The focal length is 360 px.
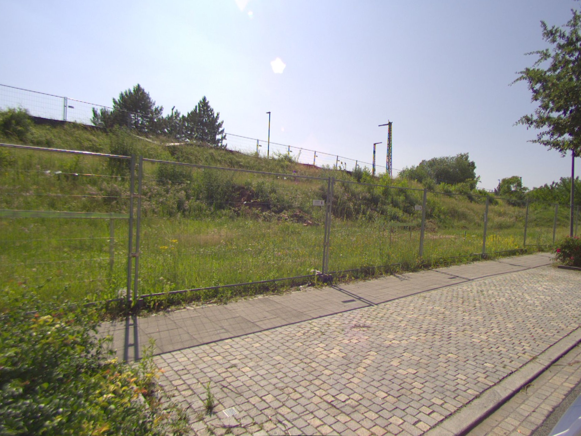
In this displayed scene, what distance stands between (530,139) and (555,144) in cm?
76

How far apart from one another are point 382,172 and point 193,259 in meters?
38.4

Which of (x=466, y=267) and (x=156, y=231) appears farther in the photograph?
(x=156, y=231)

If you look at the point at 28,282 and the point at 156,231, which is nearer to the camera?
the point at 28,282

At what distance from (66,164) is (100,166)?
1099 millimetres

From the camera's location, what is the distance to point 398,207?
2494cm

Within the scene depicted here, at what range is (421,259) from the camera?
8935 mm

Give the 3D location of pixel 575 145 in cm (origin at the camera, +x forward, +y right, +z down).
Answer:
(1123, 917, -226)

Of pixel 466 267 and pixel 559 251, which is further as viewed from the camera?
pixel 559 251

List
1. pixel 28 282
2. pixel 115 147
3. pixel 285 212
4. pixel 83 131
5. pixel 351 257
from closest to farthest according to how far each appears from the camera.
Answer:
pixel 28 282
pixel 351 257
pixel 115 147
pixel 285 212
pixel 83 131

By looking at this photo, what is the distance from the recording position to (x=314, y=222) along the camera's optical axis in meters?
16.9

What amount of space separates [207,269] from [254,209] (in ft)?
41.3

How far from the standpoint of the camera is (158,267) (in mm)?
6468

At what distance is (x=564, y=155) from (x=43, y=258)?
1497 centimetres

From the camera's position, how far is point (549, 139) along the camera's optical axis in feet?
39.5

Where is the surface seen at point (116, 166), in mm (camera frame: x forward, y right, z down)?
(15161, -7159, -2031)

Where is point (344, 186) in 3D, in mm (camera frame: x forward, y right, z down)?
(24797, 3765, -2105)

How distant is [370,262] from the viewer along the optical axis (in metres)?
7.93

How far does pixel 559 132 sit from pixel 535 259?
3.97 meters

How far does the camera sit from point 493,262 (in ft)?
33.9

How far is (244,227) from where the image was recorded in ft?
43.8

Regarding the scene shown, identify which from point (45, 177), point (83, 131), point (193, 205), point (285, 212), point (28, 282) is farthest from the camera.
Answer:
point (83, 131)

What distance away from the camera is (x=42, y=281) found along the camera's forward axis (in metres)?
4.61
